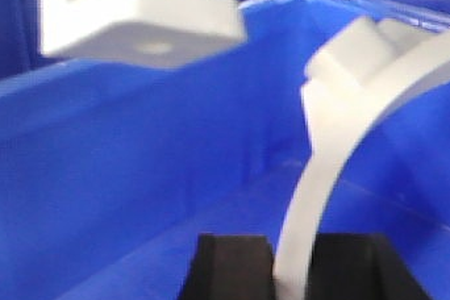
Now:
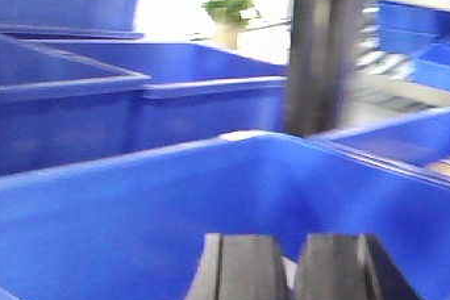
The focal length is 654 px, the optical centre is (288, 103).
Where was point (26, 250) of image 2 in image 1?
out of view
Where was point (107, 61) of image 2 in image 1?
out of view
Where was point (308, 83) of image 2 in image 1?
out of view
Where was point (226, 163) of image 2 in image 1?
[238, 43]
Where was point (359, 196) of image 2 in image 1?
hidden
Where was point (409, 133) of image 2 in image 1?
out of view
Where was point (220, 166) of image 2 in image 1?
[229, 48]
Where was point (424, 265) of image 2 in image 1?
out of view
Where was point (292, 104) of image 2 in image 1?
out of view
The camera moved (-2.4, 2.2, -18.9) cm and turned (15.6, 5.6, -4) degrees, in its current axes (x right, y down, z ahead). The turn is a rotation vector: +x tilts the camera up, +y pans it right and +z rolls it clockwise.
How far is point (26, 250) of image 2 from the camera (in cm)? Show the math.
Match in image 1: out of view, so can't triangulate
Estimated depth ≈ 49.4 cm
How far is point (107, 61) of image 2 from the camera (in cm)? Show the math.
Match in image 1: out of view, so can't triangulate
Estimated depth ≈ 112.7 cm
